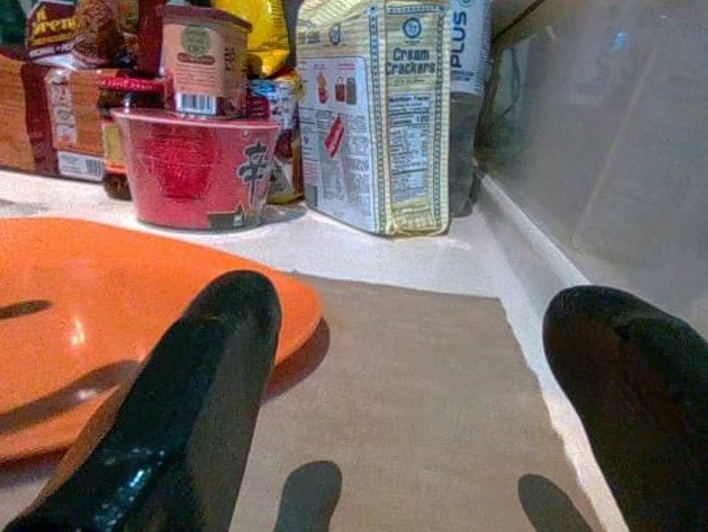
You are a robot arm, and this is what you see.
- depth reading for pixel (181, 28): 39.8 cm
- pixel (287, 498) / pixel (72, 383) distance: 9.1 cm
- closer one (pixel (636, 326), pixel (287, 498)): pixel (636, 326)
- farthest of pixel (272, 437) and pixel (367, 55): pixel (367, 55)
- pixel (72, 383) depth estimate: 18.8 cm
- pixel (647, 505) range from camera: 7.2 cm
